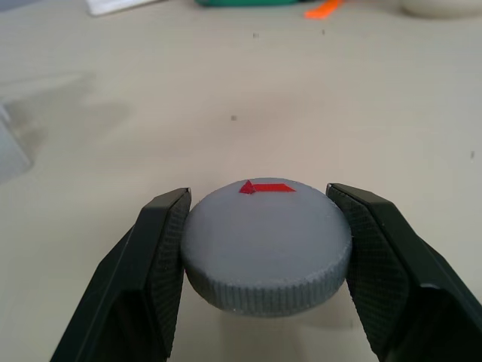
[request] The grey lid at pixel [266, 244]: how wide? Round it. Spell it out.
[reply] Four centimetres
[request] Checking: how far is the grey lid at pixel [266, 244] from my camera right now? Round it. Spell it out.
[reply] Seven centimetres
